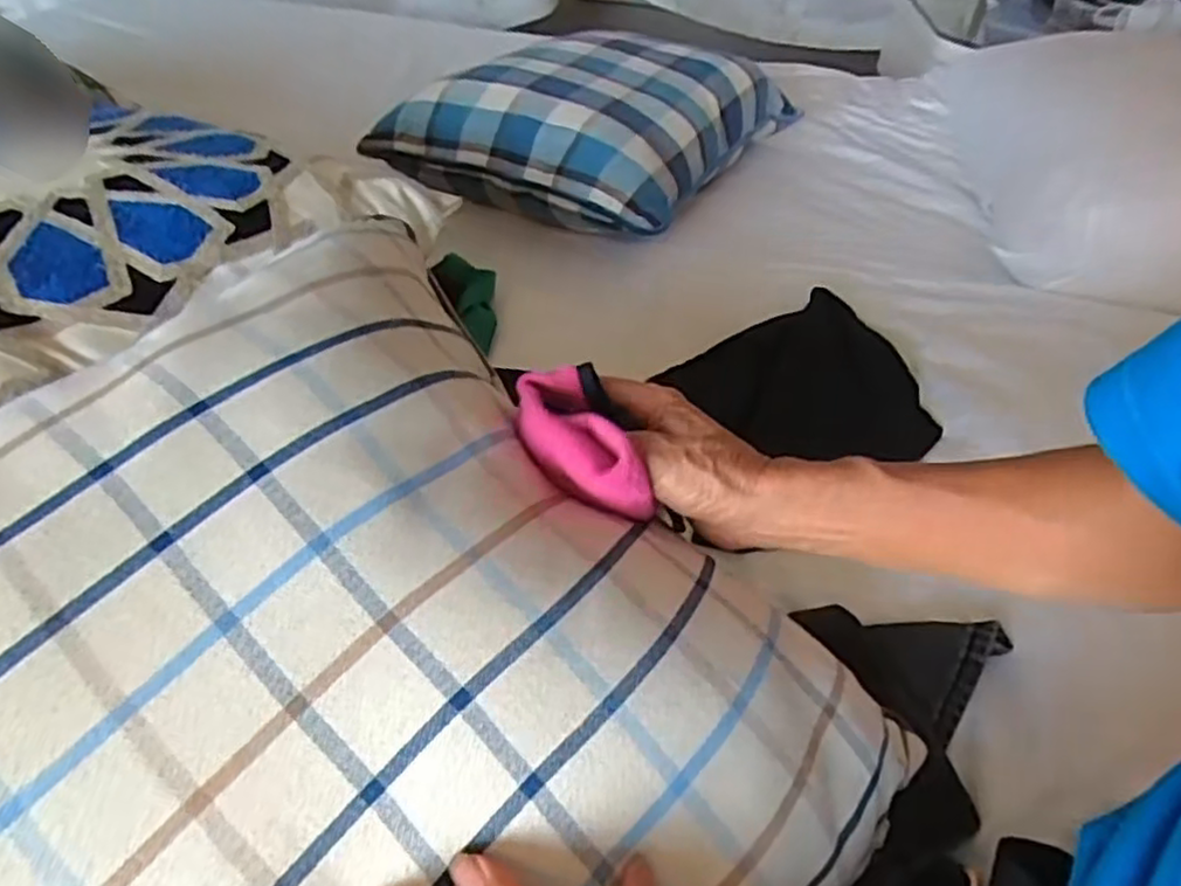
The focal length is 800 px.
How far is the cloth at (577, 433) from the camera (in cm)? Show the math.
Opposite edges: (556, 369), (638, 521)
Actual size ≈ 8.7 cm
Apparent size = sqrt((638 - 556)^2 + (521 - 369)^2) = 173 px
Distance = focal length * actual size / apparent size = 800 * 8.7 / 173 = 40.2 cm
